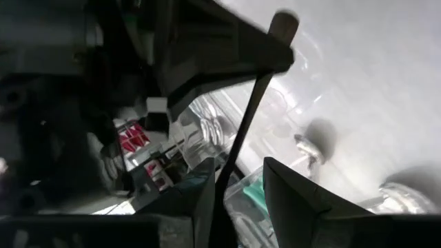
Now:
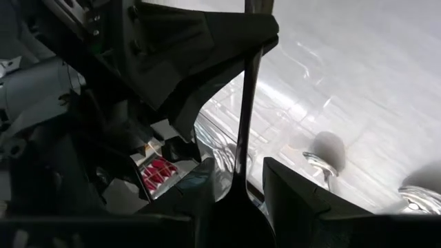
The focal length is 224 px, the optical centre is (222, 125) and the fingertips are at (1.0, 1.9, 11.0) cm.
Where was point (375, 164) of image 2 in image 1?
[365, 157]
